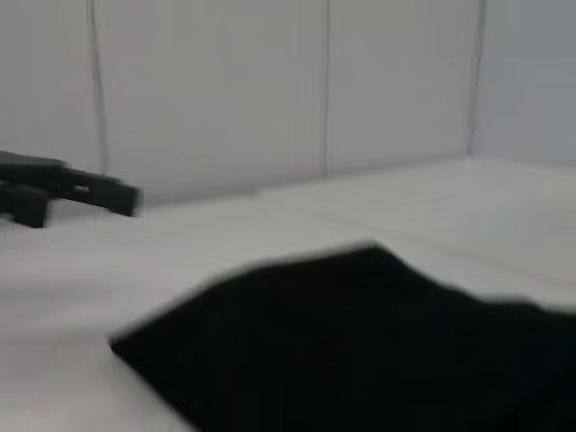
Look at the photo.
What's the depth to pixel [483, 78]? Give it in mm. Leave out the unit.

1134

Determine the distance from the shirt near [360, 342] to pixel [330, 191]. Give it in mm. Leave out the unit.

530

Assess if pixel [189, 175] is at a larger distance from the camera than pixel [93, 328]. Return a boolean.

true

